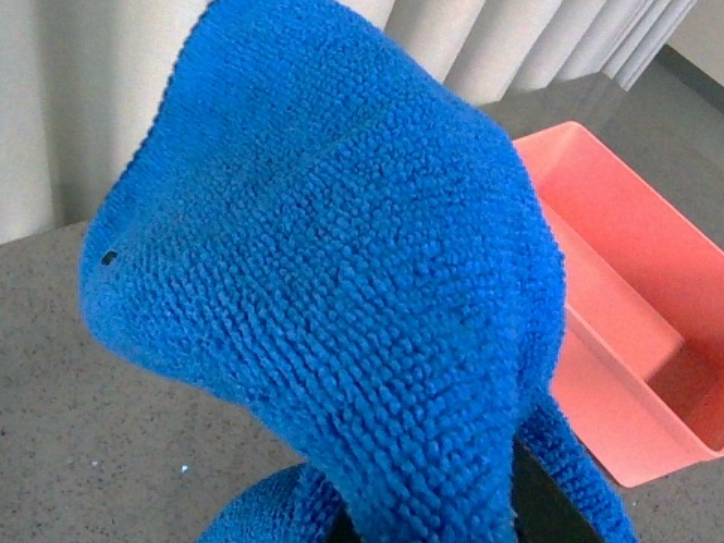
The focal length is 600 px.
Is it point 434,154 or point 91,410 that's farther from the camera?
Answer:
That would be point 91,410.
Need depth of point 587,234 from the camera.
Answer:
It's roughly 66.1 centimeters from the lens.
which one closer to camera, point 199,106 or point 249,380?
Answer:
Point 249,380 is nearer the lens.
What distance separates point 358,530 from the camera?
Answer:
6.4 centimeters from the camera.
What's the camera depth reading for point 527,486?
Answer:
7.0 centimeters from the camera.
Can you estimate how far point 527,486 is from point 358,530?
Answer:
It comes to 2.1 centimeters.
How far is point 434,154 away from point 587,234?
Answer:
About 61.5 centimeters, straight-line.
